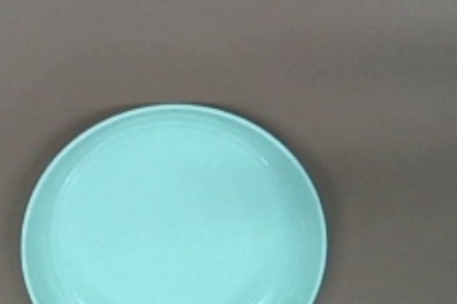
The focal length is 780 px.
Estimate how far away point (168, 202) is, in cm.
51.7
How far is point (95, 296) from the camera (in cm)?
53.0
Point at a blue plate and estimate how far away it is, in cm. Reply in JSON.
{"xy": [176, 224], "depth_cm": 52.1}
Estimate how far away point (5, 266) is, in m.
0.532
